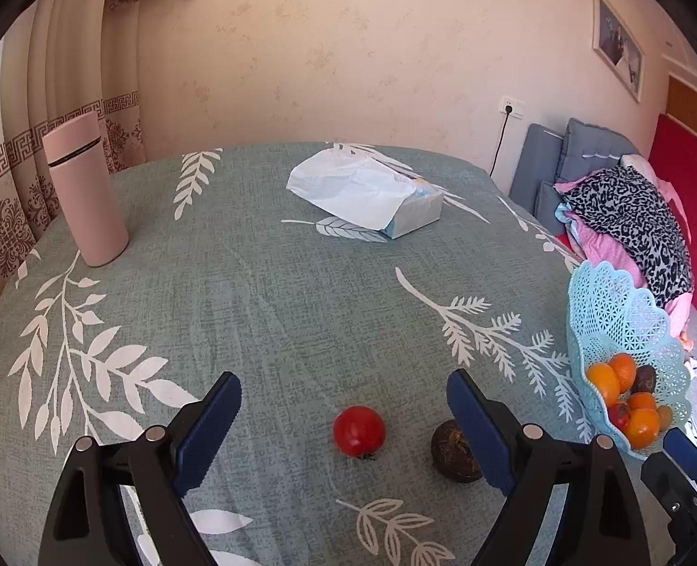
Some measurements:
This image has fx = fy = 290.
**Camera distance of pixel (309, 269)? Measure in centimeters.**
Roughly 24.4 centimeters.

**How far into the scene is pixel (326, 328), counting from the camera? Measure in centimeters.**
I'd say 20.4 centimeters.

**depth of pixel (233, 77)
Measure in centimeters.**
The depth is 69.0 centimeters.

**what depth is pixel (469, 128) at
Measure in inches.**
Somewhere near 41.6 inches.

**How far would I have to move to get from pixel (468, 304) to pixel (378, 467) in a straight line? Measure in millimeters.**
Straight line: 160 millimeters.

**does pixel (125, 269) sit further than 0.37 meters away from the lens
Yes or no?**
no

